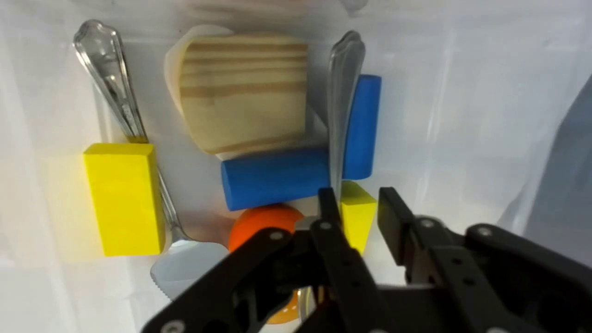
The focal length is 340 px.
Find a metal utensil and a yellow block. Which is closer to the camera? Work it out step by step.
Metal utensil: at (190, 257), depth ~ 21.4 cm
Yellow block: at (122, 171), depth ~ 17.1 cm
Compare the depths: 17.1 < 21.4
Closer to the camera: yellow block
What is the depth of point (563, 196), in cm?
36.4
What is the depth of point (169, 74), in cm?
17.4
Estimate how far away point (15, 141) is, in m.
0.16
